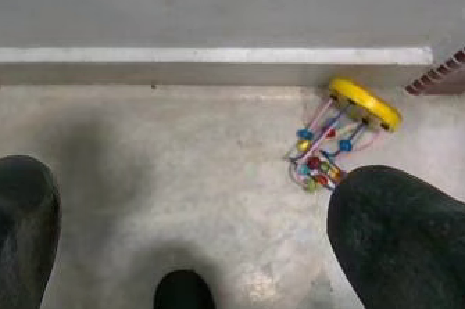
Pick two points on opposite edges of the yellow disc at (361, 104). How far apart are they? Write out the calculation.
Actual size ≈ 8.5 cm
Endpoints: (329, 84), (398, 127)
Apparent size = √((398 - 329)² + (127 - 84)²) = 81 px
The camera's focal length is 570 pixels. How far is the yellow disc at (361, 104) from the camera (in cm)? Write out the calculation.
Distance from the camera = focal length · actual size / apparent size = 570 · 8.5 / 81 = 59.8 cm
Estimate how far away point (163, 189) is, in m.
0.671
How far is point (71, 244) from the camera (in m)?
0.664
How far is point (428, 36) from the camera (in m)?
0.542
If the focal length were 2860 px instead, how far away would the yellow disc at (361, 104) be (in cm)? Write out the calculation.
Distance from the camera = focal length · actual size / apparent size = 2860 · 8.5 / 81 = 300.1 cm
